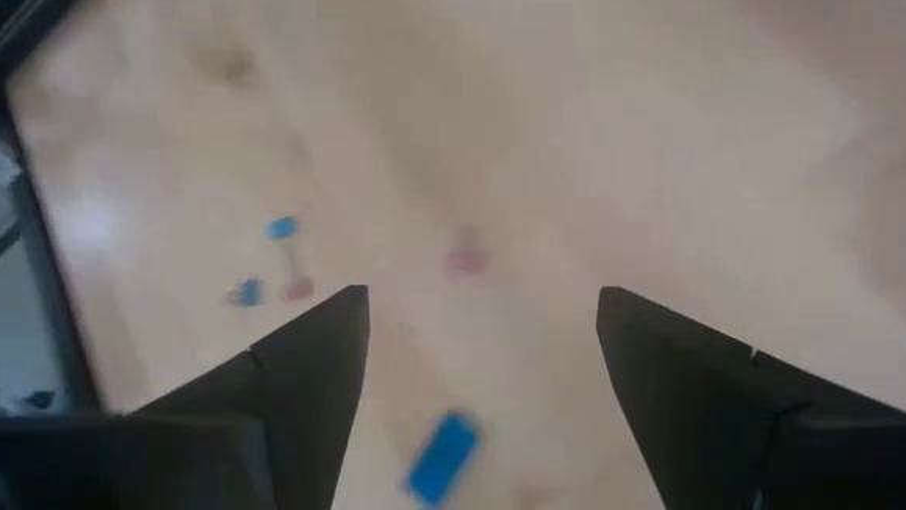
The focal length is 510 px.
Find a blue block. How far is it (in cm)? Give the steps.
Position in the image: (438, 465)
Edge pixels: (426, 449), (460, 469)
Span in the image = √((460 - 426)² + (469 - 449)²) = 39 px
Physical span ≈ 2.0 cm
Distance = focal length · physical span / span in the image = 510 · 2.0 / 39 = 26.2 cm
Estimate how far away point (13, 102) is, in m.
0.48
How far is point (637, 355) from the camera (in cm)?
8.9
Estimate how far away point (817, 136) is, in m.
0.23
